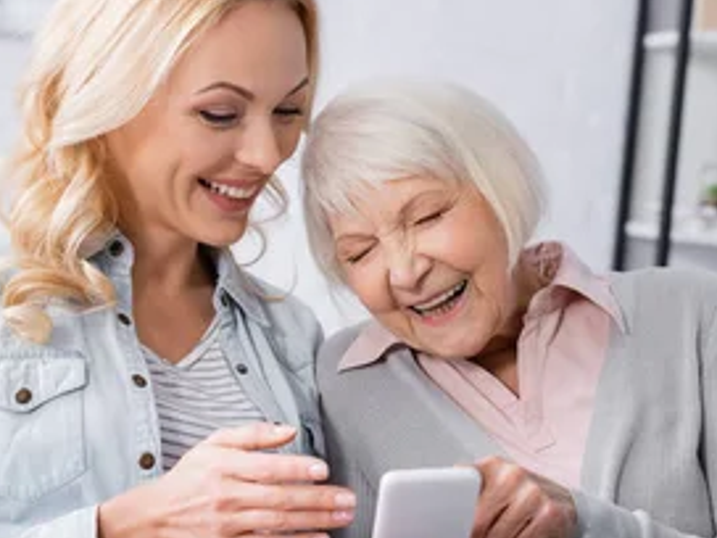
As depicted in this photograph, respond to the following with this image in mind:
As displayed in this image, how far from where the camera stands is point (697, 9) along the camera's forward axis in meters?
3.45

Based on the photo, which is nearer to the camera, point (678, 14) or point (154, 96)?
point (154, 96)

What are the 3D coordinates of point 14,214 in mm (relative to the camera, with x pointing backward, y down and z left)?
(-1728, -53, 335)

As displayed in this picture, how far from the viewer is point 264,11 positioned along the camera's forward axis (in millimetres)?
1736

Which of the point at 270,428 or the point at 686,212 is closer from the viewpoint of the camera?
the point at 270,428

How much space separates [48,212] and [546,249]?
57 cm

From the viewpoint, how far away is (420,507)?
1.41 meters

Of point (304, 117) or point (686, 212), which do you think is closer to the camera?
point (304, 117)

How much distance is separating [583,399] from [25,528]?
0.59 metres

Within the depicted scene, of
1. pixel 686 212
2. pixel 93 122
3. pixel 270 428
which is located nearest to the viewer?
pixel 270 428

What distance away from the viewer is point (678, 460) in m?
1.78

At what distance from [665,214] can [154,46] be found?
1783 mm

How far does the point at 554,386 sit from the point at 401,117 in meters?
0.33

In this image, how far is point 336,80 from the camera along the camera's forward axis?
336 centimetres

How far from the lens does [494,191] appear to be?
180 cm

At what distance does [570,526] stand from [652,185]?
6.87ft

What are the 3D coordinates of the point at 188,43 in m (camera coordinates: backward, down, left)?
(-1.68, -0.22, 0.16)

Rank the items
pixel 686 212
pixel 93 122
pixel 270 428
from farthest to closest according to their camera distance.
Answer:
pixel 686 212 → pixel 93 122 → pixel 270 428

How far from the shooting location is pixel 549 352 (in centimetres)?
186

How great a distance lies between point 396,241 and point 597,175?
1817 mm

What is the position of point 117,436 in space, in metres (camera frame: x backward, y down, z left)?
(-1.67, 0.16, 0.23)

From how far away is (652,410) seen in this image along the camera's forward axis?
5.91 ft

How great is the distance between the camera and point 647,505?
1.77 meters
